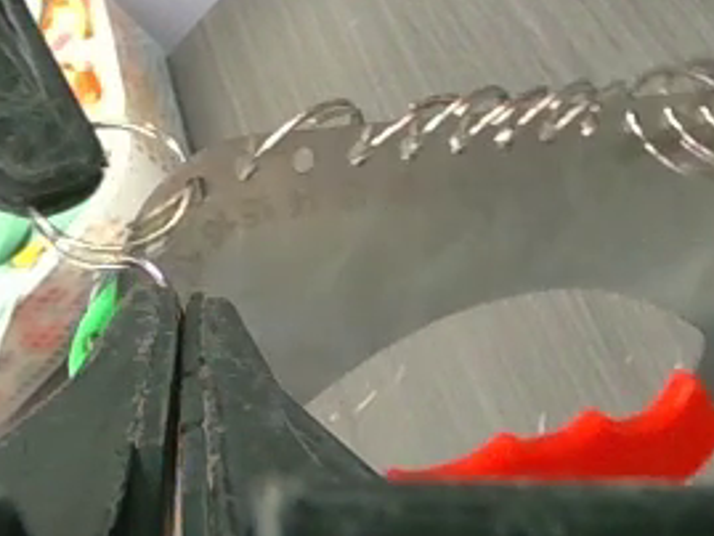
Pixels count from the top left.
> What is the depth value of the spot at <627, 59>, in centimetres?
57.6 cm, roughly.
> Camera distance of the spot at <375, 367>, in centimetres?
It's 63.4 cm away.
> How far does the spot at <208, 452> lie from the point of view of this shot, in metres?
I'd estimate 0.093 m.
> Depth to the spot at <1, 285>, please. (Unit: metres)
Approximately 0.735 m.
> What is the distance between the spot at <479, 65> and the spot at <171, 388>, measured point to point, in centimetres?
Approximately 55.8 cm.
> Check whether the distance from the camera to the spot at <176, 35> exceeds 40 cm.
yes
